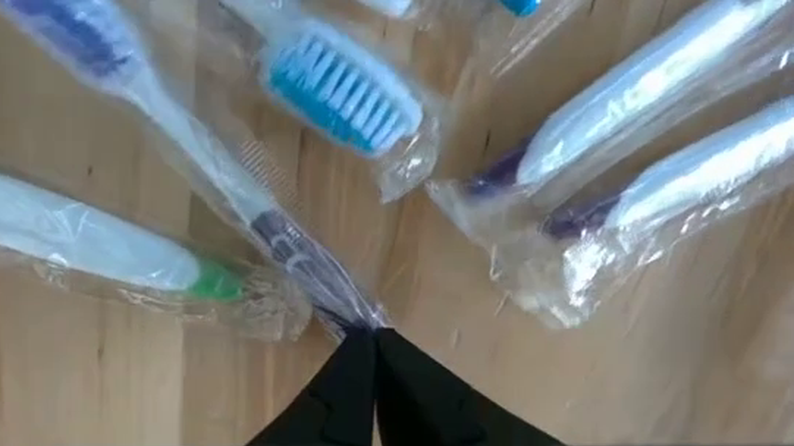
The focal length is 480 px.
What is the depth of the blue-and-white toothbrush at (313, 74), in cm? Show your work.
Actual size ≈ 1.6 cm
Endpoints: (289, 110), (343, 33)
Apparent size = √((343 - 289)² + (110 - 33)²) = 94 px
Depth = focal length × actual size / apparent size = 480 × 1.6 / 94 = 8.2 cm
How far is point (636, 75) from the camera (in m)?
0.092
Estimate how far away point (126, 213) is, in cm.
9.7
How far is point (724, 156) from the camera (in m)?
0.099
